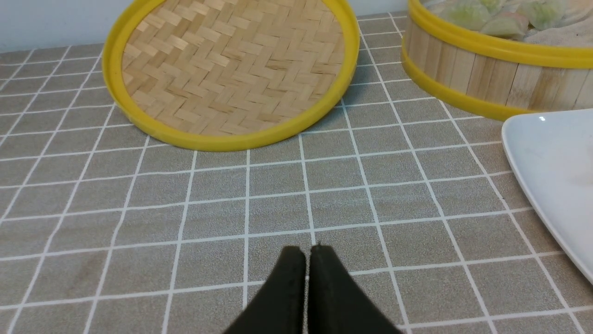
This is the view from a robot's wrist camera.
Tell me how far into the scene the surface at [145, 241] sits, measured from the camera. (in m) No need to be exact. 0.30
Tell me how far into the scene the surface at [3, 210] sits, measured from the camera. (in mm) 336
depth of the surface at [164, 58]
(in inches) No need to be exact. 18
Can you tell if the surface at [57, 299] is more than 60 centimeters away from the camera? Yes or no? No.
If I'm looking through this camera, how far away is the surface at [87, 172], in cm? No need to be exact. 37
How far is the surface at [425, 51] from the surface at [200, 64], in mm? 233
